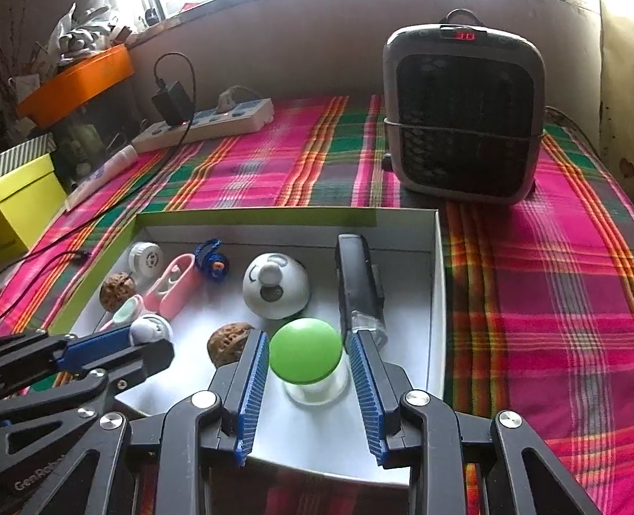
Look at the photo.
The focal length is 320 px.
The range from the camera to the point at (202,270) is 8.1 inches.
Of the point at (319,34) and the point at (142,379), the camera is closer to the point at (142,379).
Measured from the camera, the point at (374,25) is 15.7 inches away.
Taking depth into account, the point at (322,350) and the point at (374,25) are 19.8 inches apart.
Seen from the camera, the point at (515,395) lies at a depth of 4.9 inches.
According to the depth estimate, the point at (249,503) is 4.4 inches from the camera.
